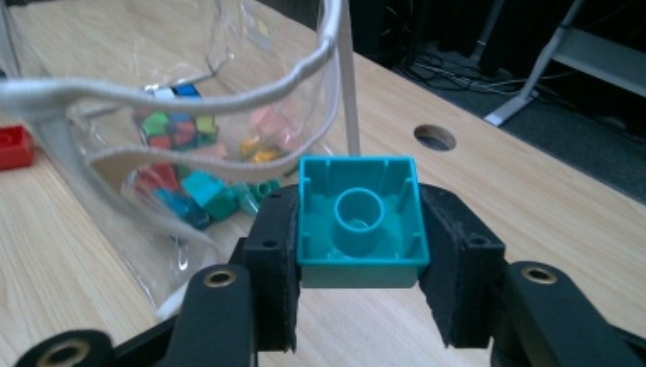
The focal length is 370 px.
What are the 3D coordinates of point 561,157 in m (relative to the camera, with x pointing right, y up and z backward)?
(1.013, 0.109, -1.556)

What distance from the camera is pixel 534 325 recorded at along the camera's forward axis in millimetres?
57

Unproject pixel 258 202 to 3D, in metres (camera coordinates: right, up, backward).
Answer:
(-0.053, -0.015, -0.306)

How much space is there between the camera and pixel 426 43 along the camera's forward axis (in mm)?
2150

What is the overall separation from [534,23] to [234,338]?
7.214 feet

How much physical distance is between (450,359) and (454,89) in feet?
5.853

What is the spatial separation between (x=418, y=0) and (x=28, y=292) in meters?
1.950

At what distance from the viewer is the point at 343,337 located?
0.247 m

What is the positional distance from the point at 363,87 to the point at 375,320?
0.316 meters

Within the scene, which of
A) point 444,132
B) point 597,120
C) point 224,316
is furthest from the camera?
point 597,120

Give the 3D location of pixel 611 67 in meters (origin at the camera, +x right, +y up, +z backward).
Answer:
(1.212, 0.488, -1.542)

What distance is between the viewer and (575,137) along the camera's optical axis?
167.5 cm

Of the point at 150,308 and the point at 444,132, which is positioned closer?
the point at 150,308

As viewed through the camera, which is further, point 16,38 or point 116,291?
point 16,38

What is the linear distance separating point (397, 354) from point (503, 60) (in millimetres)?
2084

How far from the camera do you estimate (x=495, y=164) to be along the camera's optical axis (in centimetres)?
40.4

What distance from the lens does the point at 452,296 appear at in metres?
0.075

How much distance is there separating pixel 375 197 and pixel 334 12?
0.311ft

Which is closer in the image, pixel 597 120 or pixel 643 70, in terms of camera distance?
pixel 643 70

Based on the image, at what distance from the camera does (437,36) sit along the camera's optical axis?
213.1 centimetres

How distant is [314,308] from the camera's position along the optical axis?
26.0 centimetres

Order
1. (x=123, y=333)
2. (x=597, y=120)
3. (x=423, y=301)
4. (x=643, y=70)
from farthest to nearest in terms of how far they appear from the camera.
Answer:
(x=597, y=120) → (x=643, y=70) → (x=423, y=301) → (x=123, y=333)

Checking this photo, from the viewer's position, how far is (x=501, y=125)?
65.59 inches
